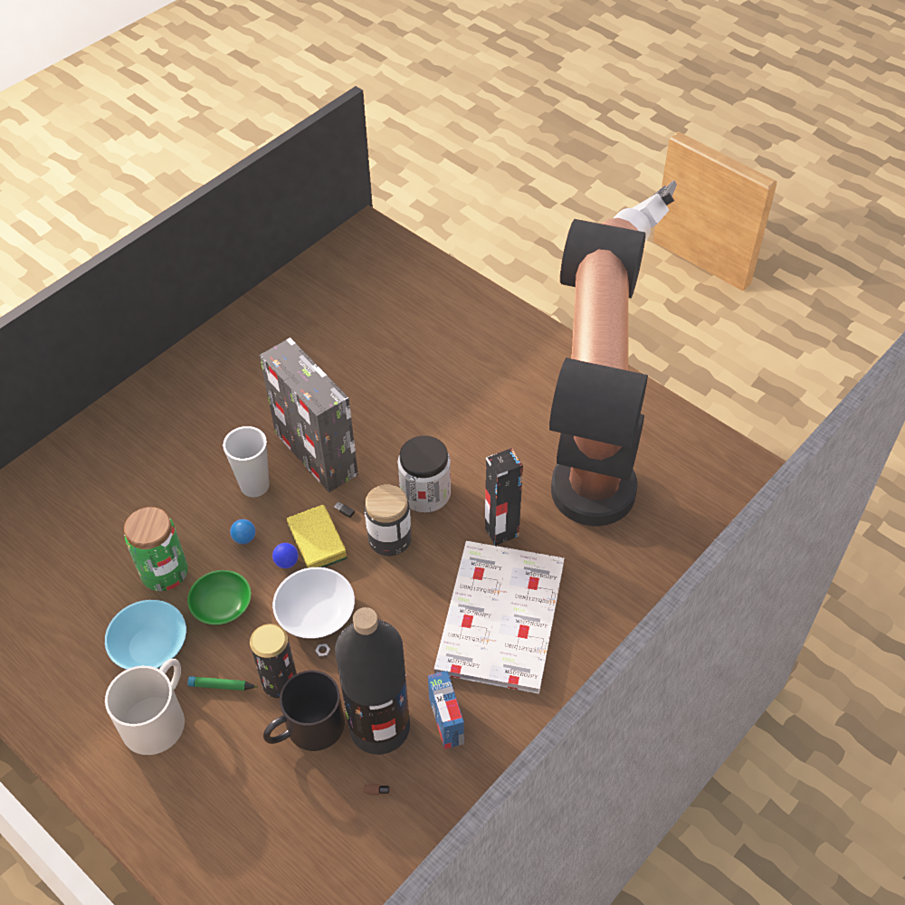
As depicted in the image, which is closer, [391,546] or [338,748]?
[338,748]

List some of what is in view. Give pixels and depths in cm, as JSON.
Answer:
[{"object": "bowl", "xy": [313, 603], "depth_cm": 186.5}]

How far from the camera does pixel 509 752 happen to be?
171.7 cm

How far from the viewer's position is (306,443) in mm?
1959

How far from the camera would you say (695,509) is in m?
1.969

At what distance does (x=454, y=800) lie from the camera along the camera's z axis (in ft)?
5.494

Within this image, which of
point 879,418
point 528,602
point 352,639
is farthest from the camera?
point 528,602

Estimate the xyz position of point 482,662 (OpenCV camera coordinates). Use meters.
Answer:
(0.045, 0.311, 1.785)

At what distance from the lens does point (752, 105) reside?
3670 mm

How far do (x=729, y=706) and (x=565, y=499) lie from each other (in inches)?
17.95

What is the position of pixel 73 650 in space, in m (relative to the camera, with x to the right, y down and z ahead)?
(-0.572, 0.299, 1.824)

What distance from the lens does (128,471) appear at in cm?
203.0

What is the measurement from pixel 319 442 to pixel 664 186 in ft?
2.583

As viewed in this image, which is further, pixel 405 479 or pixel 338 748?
pixel 405 479

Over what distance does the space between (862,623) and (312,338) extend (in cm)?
131.9

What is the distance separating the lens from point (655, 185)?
344.8cm

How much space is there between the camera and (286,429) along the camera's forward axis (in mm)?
2009

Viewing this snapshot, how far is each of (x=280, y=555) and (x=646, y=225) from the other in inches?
31.56
